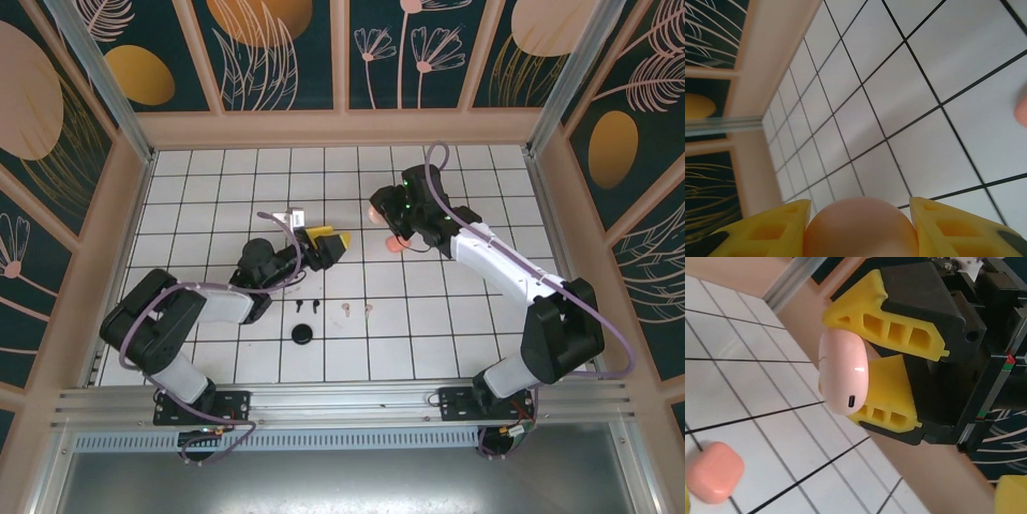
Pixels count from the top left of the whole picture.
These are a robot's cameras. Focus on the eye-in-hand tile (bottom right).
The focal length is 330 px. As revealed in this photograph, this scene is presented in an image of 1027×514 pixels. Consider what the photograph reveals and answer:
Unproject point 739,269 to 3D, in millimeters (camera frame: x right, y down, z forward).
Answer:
(-245, -243, 662)

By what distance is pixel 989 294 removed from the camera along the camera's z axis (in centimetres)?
16.3

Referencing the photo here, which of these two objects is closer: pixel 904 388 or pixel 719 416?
pixel 904 388

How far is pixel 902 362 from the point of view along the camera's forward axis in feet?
0.746

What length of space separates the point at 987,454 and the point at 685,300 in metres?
0.617

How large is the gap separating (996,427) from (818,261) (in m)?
0.538

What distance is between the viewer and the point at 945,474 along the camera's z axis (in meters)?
0.699

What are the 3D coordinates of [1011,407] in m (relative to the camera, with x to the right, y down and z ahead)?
(0.088, 0.012, 0.189)

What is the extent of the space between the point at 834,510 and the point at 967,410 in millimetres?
291

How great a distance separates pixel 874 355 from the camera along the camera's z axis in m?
0.741

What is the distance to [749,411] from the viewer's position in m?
0.418

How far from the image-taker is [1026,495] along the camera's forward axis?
0.083 meters

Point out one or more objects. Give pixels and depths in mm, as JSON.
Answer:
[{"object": "pale pink charging case", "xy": [844, 372], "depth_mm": 158}]

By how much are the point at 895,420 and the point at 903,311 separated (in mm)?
76

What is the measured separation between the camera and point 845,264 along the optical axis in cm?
75.4

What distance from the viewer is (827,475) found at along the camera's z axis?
45.8cm

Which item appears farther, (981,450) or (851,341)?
(981,450)
